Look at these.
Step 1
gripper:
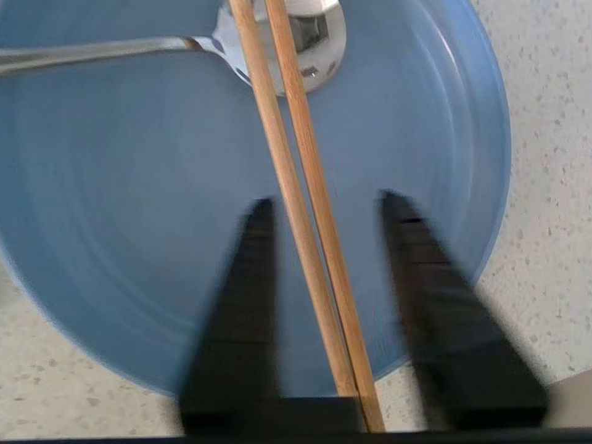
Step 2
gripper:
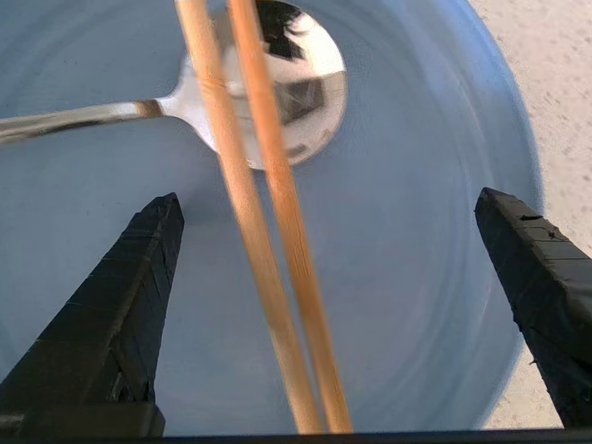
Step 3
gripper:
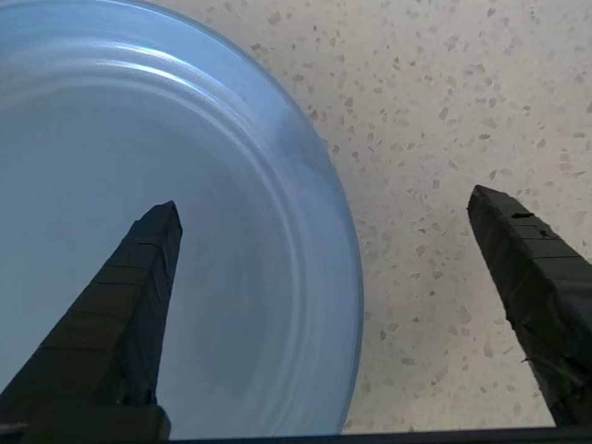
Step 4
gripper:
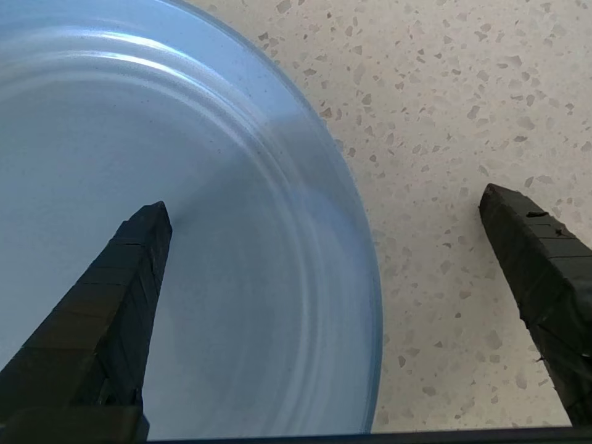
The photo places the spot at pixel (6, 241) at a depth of 13.5 cm.
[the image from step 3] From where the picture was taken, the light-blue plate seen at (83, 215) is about 14.6 cm away.
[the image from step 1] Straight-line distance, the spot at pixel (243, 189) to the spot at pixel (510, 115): 14.2 cm.
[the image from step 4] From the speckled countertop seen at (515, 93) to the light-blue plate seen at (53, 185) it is 15.8 cm.
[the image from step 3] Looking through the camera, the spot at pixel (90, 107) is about 15.0 cm away.
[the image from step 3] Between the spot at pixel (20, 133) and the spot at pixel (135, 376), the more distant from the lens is the spot at pixel (20, 133).
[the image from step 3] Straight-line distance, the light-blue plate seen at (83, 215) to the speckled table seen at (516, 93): 16.6 cm.
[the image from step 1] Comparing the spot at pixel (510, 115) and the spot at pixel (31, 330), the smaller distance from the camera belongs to the spot at pixel (31, 330).
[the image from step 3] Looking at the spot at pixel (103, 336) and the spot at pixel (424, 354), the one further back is the spot at pixel (424, 354).
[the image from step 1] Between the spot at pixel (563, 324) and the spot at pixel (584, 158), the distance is 9.0 cm.
